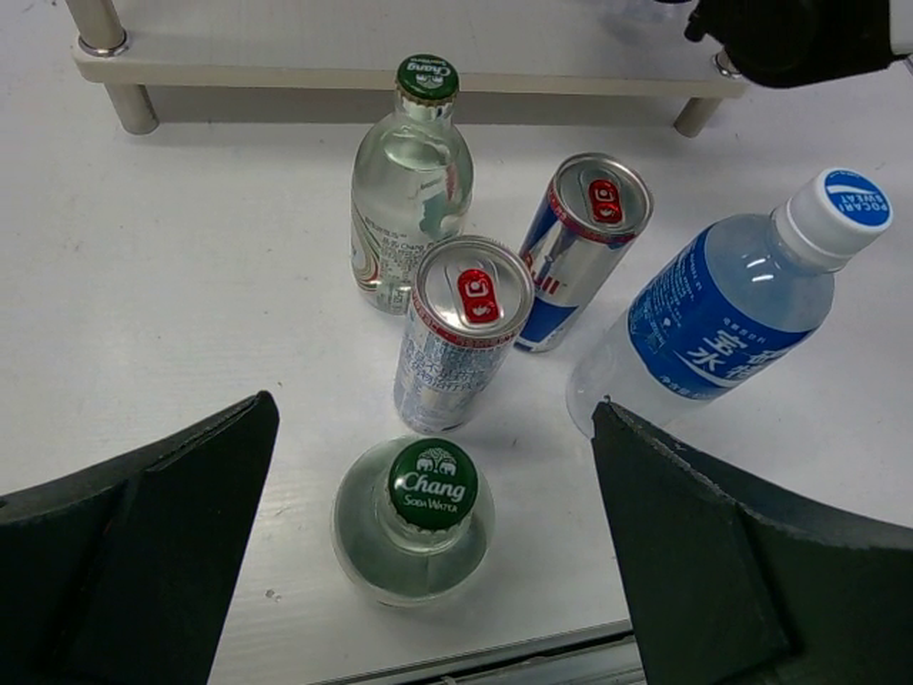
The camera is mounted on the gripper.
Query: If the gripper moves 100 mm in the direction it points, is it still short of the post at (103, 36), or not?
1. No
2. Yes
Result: 2
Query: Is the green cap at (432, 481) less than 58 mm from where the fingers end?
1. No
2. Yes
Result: 2
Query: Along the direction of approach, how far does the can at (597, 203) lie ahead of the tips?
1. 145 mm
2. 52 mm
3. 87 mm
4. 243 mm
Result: 1
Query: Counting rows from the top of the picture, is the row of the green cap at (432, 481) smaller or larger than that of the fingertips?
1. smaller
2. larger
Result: 2
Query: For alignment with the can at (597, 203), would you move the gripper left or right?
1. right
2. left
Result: 1
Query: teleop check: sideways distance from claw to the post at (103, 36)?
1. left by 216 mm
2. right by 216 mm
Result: 1
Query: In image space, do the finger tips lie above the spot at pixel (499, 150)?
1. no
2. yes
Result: 1
